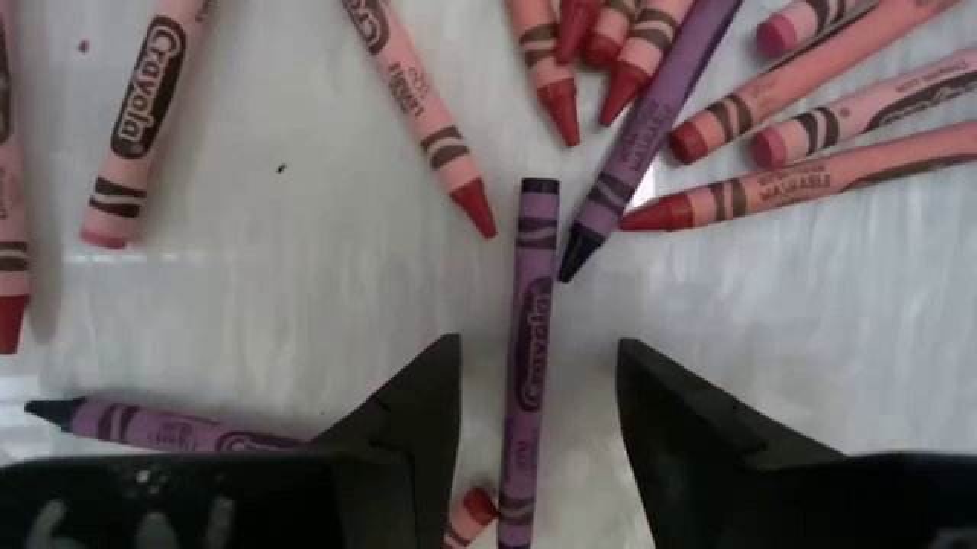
If a robot misplaced the pink crayon seen at (938, 83) onto the purple crayon seen at (660, 104)'s location, which direction in the image fixes it, left or right?
A. right B. left
A.
If this photo were mirrored horizontally, would the pink crayon seen at (938, 83) appear to the left or right of the red crayon seen at (574, 31)?
A. left B. right
A.
